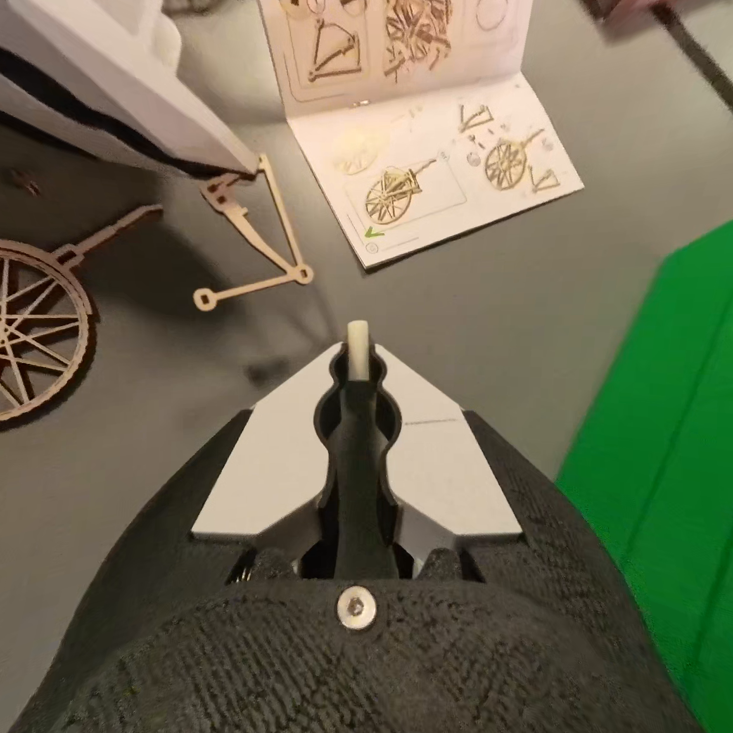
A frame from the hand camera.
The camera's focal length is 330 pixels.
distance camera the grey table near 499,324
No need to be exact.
0.18 m
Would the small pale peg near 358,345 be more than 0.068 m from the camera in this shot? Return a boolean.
True
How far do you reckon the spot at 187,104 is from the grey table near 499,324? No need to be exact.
0.16 m
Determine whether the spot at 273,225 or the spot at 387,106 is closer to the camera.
The spot at 273,225
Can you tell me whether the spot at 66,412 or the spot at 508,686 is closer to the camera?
The spot at 508,686
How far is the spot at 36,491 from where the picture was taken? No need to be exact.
0.12 m
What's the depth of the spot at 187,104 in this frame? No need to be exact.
0.10 m
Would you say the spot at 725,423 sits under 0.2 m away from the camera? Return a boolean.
True
